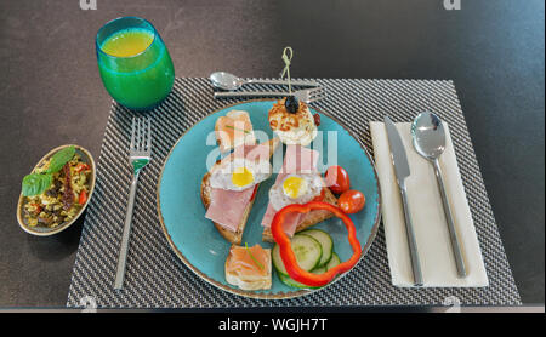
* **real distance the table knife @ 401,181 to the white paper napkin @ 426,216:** 1.9 inches
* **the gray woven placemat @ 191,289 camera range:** 18.4 inches
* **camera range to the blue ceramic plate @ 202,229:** 18.9 inches
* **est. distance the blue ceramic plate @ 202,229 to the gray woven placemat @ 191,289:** 2.4 inches
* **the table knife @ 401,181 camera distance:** 20.1 inches
